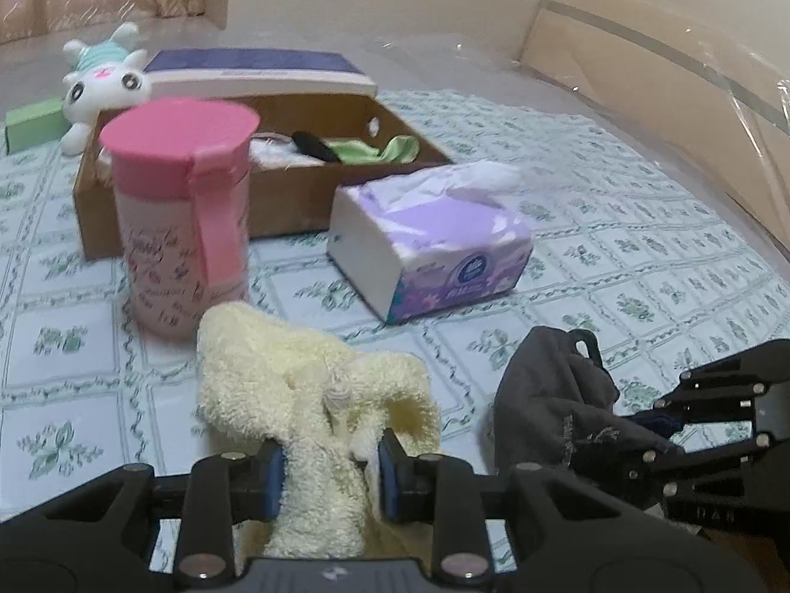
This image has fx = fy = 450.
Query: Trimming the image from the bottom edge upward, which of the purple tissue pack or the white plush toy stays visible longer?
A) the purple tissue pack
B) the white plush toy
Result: B) the white plush toy
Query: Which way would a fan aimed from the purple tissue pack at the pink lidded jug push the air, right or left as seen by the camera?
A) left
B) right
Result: A) left
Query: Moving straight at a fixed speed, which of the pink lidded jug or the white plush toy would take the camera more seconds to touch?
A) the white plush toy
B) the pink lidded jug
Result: A) the white plush toy
